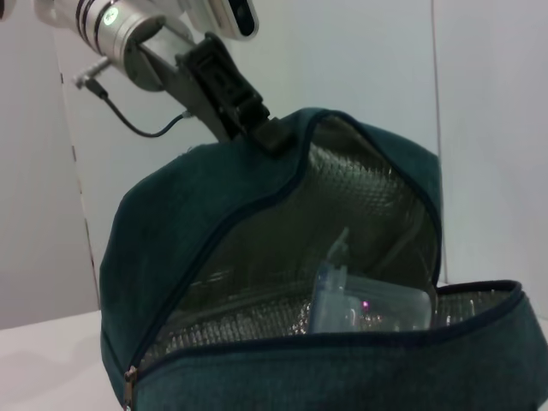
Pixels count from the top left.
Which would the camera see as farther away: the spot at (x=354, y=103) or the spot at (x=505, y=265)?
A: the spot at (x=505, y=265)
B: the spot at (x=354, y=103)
B
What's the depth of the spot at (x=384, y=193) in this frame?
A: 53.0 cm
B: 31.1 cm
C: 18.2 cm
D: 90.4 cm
B
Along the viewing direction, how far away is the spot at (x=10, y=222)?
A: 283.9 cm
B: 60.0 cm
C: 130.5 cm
C
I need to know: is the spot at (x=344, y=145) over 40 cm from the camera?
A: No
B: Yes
A
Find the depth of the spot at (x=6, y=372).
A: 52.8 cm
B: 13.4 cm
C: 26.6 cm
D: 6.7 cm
A
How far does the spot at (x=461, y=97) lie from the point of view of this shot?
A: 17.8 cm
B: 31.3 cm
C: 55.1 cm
C
